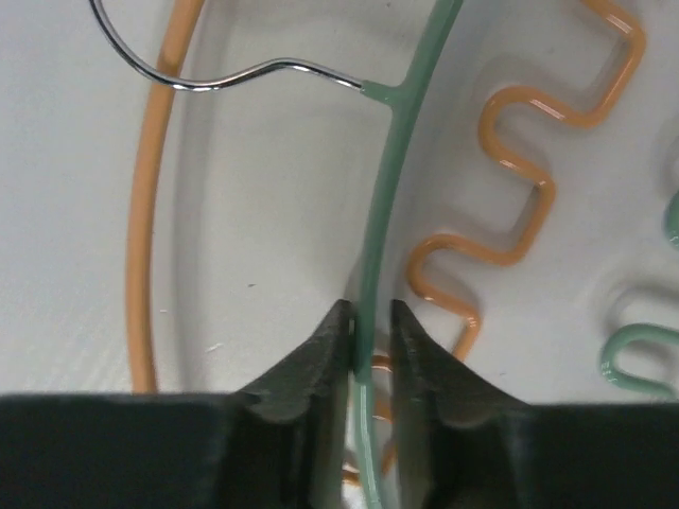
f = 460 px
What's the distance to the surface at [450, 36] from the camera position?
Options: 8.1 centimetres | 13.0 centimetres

13.0 centimetres

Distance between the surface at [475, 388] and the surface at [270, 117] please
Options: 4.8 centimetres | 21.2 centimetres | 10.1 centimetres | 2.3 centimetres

10.1 centimetres

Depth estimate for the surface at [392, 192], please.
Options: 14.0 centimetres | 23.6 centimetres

14.0 centimetres

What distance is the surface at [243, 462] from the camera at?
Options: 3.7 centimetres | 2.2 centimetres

3.7 centimetres

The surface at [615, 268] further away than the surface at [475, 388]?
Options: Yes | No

Yes

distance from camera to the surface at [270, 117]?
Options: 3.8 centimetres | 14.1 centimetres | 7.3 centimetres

14.1 centimetres

